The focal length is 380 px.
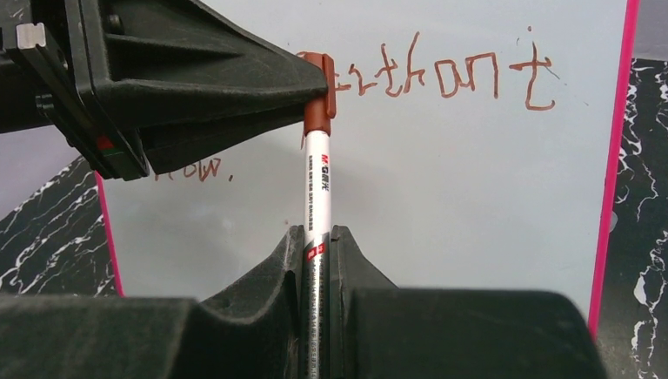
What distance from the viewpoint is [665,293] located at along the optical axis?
0.313m

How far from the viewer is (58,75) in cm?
11.3

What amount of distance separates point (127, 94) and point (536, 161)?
0.232 m

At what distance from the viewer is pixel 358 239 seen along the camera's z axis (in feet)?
0.956

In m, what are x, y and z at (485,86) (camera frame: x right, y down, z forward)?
(0.098, -0.066, 0.241)

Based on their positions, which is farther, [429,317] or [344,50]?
[344,50]

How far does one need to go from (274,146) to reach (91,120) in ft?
0.557

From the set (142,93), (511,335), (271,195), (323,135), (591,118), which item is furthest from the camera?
(271,195)

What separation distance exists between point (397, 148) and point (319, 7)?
0.112 metres

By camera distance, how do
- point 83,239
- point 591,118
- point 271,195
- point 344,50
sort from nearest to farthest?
point 591,118 → point 344,50 → point 271,195 → point 83,239

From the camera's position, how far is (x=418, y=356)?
0.102 feet

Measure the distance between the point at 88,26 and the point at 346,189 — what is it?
192 mm

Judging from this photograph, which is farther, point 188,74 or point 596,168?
point 596,168

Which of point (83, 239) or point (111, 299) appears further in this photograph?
point (83, 239)

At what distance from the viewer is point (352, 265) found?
0.326 ft

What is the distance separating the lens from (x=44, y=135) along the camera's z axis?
2.021 ft

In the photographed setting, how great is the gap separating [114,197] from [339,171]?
22.3cm

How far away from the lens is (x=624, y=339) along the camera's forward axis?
0.976 ft

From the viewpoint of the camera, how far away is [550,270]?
0.254 meters

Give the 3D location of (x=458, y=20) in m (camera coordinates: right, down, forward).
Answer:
(0.079, -0.107, 0.237)

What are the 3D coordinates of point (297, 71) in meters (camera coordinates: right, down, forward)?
(-0.015, -0.048, 0.154)

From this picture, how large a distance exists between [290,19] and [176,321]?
0.271m

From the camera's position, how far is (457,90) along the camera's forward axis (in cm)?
24.6
